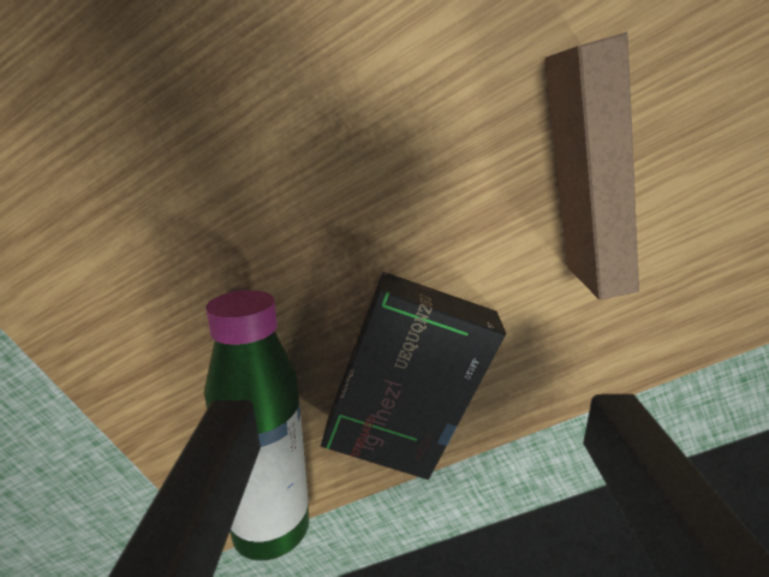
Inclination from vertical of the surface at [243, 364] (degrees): 68
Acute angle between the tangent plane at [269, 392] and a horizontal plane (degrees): 47
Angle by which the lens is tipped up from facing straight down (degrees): 23
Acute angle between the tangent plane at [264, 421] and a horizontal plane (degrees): 32
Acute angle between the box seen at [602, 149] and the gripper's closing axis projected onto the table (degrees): 77
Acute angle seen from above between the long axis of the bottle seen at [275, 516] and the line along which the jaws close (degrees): 88
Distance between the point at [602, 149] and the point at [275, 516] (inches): 9
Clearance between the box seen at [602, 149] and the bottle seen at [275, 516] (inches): 5
